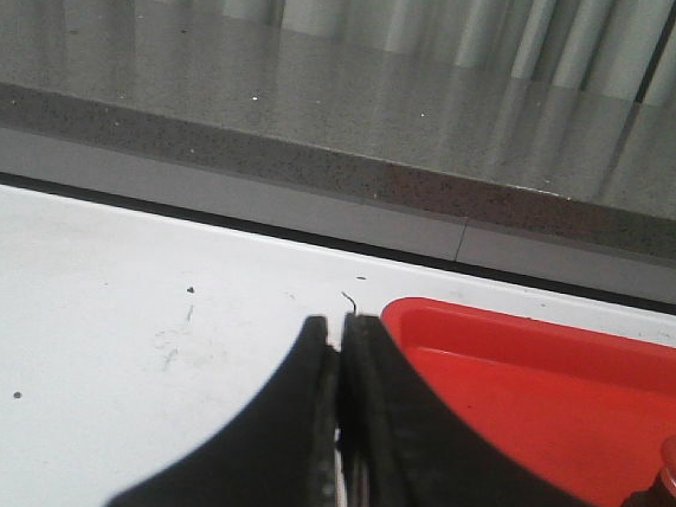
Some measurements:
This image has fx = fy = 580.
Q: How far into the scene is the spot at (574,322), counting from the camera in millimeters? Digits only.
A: 509
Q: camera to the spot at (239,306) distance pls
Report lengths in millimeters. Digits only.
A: 441
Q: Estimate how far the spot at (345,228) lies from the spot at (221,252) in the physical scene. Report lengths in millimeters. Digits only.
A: 117
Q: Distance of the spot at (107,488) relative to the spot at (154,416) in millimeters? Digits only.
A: 50
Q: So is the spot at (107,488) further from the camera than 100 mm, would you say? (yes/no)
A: yes
